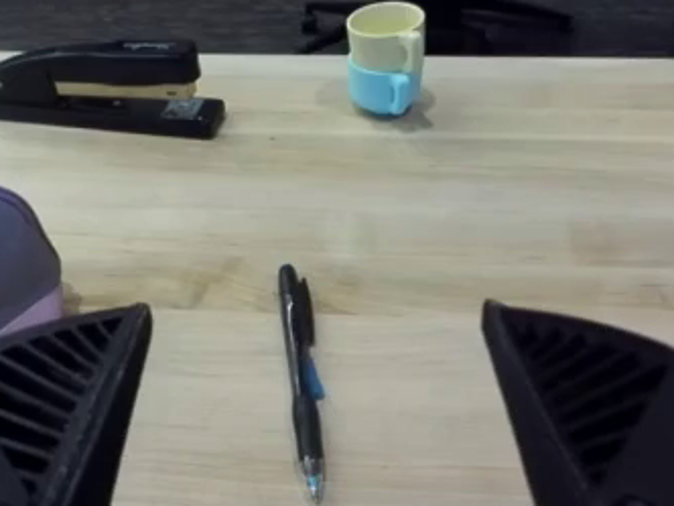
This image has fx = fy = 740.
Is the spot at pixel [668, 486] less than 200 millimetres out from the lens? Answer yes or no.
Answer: yes
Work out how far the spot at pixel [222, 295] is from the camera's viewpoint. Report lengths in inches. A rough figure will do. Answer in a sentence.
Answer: The range from the camera to the spot at pixel [222, 295] is 16 inches.
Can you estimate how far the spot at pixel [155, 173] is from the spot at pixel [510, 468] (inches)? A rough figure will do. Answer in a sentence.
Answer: The distance of the spot at pixel [510, 468] from the spot at pixel [155, 173] is about 12 inches.
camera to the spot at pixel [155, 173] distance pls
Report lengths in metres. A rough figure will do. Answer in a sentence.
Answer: The spot at pixel [155, 173] appears at a camera distance of 0.50 metres.
